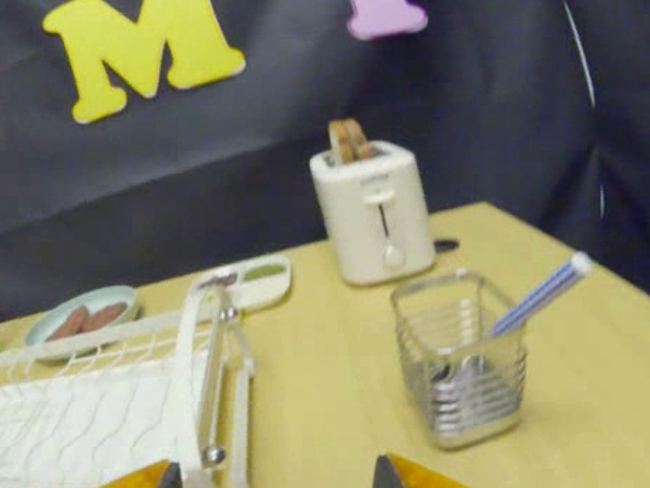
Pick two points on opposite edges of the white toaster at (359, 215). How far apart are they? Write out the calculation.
Real span ≈ 12.1 cm
Opposite edges: (325, 223), (424, 201)
Span in pixels = sqrt((424 - 325)^2 + (223 - 201)^2) = 101 px
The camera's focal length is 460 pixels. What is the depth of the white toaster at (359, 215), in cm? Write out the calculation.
Distance = focal length * real span / span in pixels = 460 * 12.1 / 101 = 55.1 cm
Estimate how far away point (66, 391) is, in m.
0.469
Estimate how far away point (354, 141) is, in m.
0.560
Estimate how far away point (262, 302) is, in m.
0.586
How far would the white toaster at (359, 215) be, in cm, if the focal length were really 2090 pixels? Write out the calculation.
Distance = focal length * real span / span in pixels = 2090 * 12.1 / 101 = 250.4 cm
